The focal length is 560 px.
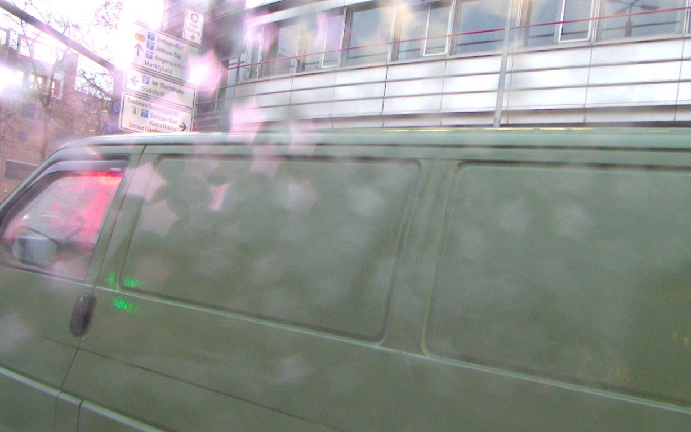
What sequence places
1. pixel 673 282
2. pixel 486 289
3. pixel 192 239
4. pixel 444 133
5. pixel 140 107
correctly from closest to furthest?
pixel 673 282 < pixel 486 289 < pixel 444 133 < pixel 192 239 < pixel 140 107

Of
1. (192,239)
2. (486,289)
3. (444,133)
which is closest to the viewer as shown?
(486,289)

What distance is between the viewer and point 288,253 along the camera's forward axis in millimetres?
1606

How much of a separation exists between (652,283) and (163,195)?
1646mm

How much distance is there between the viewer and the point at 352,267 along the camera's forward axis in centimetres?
148

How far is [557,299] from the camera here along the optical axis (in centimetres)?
131

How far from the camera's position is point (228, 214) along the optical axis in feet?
5.96

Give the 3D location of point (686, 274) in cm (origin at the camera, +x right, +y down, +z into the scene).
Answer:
(70, 12, 114)

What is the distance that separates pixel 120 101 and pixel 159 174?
14654 millimetres

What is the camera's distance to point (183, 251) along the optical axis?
1.97m

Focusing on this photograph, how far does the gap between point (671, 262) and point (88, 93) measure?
53.9 ft

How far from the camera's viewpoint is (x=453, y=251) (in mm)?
1355

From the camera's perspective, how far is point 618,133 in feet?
4.65

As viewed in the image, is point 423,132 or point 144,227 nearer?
point 423,132

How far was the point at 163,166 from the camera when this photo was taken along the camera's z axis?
2.13m

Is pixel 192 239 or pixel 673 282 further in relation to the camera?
pixel 192 239

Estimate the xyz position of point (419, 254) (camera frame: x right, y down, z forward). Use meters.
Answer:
(0.21, 0.11, 1.56)

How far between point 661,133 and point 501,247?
49 cm

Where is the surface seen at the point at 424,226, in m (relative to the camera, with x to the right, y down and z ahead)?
(0.20, 0.03, 1.40)

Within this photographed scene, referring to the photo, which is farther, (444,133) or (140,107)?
(140,107)

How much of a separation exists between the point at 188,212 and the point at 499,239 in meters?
1.19

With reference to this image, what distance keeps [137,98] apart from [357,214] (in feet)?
50.6

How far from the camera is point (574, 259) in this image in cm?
121
